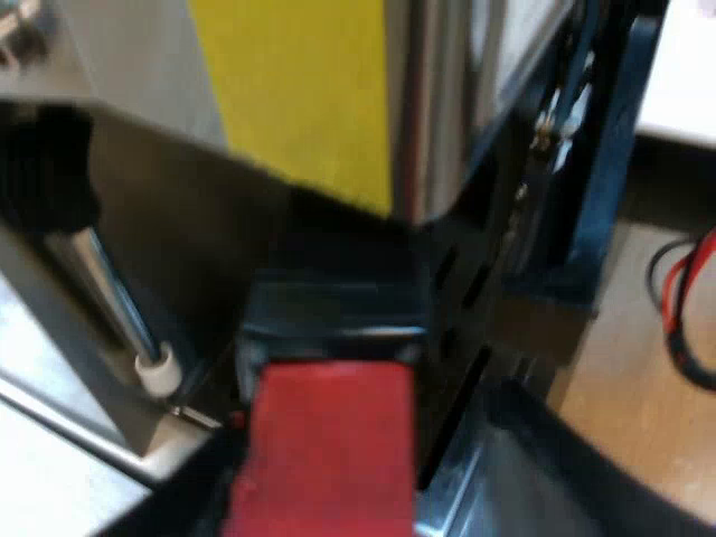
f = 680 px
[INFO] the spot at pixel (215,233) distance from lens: 0.232 m
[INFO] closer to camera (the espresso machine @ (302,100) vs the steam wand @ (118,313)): the espresso machine
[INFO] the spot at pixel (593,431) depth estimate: 0.299 m
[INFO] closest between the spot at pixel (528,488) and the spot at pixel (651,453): the spot at pixel (528,488)
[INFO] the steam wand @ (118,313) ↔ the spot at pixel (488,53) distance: 0.154 m
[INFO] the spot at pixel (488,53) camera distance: 0.072 m
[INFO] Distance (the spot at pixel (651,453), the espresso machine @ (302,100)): 0.269 m
